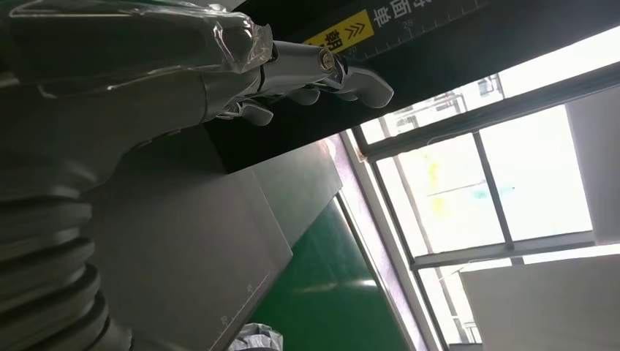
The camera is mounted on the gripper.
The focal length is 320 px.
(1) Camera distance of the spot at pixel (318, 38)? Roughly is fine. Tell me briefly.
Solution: Along the camera's viewing axis, the spot at pixel (318, 38) is 0.26 m out.
